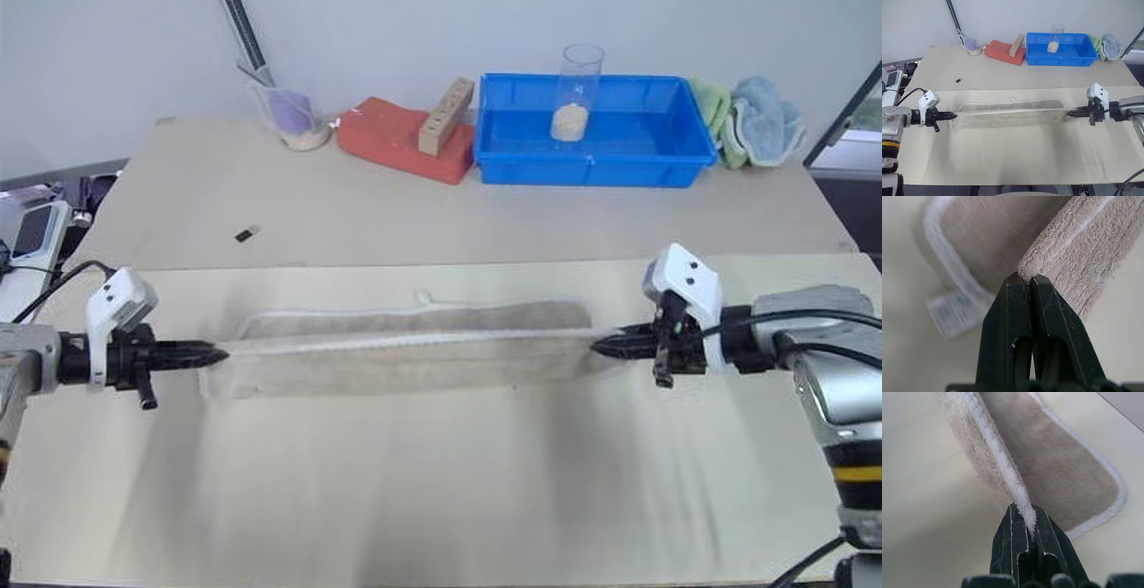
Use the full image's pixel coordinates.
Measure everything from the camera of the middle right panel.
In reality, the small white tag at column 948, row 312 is three centimetres wide.
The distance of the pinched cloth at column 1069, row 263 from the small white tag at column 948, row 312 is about eight centimetres.
